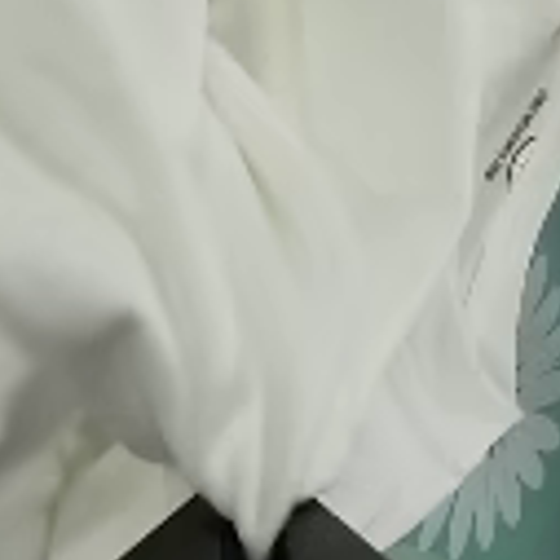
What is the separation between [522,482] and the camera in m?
0.42

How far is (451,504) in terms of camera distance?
0.38m

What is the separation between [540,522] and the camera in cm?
43.2

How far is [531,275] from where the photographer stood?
1.317 feet

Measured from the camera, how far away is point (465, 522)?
15.41 inches
